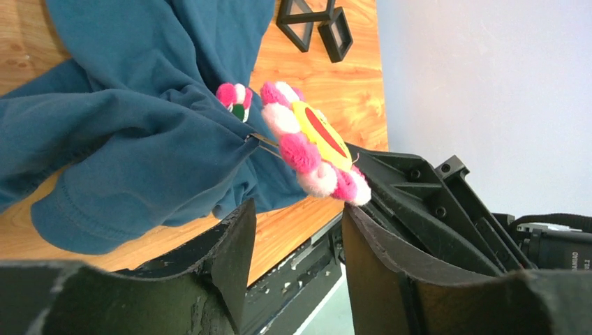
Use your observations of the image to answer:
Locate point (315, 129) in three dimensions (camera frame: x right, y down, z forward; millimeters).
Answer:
(6, -18, 134)

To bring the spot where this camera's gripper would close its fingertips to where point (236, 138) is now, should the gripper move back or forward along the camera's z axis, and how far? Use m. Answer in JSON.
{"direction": "forward", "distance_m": 0.036}

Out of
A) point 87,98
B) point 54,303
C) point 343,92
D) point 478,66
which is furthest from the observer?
point 478,66

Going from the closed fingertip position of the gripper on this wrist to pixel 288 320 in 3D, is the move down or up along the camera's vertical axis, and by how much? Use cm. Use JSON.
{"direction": "down", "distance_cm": 20.5}

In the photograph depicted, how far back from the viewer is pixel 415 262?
77 millimetres

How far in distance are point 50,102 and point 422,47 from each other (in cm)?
75.4

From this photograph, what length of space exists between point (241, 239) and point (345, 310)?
564 millimetres

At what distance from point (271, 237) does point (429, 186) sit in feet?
0.901

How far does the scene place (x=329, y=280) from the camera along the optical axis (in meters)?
0.537

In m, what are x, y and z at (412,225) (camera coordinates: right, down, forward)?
(0.059, 0.029, 0.159)

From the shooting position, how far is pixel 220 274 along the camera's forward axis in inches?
3.11

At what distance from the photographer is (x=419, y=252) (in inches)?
3.38

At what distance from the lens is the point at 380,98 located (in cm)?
73.7

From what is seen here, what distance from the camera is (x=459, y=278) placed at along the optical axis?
0.063m

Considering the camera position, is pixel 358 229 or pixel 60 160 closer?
pixel 358 229

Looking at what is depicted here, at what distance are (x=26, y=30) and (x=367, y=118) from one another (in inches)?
22.74

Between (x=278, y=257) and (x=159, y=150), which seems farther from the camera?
(x=278, y=257)

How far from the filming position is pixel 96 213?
0.182 meters

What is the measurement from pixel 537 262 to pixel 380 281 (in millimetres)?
198

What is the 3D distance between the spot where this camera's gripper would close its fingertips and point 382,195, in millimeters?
44

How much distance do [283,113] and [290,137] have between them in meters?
0.013

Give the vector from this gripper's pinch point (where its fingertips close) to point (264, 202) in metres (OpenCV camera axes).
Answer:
(-0.038, 0.017, 0.178)

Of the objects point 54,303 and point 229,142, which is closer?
point 54,303

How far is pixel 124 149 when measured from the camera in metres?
0.183

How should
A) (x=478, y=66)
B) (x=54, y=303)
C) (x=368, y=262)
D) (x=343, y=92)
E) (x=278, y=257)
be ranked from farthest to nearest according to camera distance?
(x=478, y=66)
(x=343, y=92)
(x=278, y=257)
(x=368, y=262)
(x=54, y=303)

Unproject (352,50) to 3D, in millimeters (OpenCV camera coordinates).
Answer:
(102, -242, 608)

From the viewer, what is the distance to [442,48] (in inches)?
27.79
